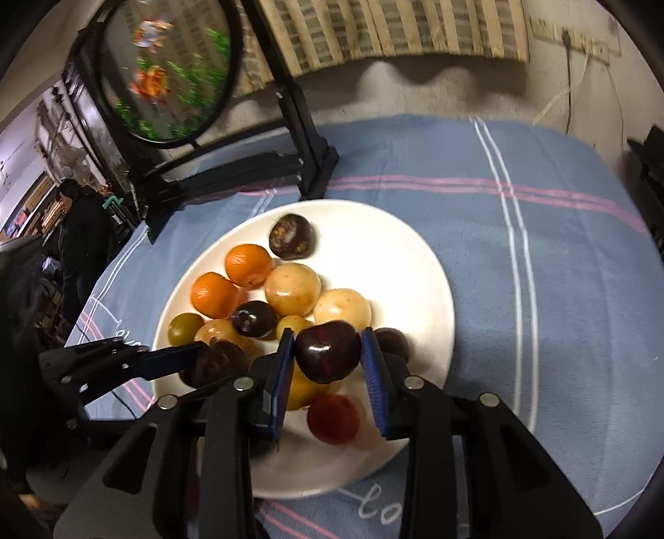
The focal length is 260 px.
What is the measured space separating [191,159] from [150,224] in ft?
0.562

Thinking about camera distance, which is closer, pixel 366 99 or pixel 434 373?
pixel 434 373

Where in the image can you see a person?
(79,224)

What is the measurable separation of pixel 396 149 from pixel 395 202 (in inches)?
4.45

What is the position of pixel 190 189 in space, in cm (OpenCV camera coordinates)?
(-24.4, -14.5, 38.7)

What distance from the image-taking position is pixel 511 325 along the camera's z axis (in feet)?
0.459

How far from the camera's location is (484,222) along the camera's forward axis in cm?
19.4

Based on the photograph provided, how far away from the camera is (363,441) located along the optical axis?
12.3 cm

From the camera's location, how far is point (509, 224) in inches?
7.16

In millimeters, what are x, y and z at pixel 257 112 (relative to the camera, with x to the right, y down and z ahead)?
(-304, -678, 906)

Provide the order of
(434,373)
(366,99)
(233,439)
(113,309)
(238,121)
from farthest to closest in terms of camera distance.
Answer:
(238,121)
(366,99)
(113,309)
(434,373)
(233,439)

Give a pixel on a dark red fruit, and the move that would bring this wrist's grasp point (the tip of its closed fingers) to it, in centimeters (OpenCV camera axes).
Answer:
(328,353), offset (-0.1, -0.1, -2.3)

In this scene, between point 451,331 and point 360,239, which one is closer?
point 451,331

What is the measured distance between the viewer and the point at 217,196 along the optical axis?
1.320ft

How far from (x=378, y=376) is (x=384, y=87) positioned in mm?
921

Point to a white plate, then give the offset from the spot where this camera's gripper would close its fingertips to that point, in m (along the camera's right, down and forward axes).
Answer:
[394, 257], offset (0.050, -0.047, 0.063)

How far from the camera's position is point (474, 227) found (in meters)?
0.195

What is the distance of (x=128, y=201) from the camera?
4.278 feet

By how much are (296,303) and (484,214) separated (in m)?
0.183

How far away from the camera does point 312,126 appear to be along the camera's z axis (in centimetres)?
28.9
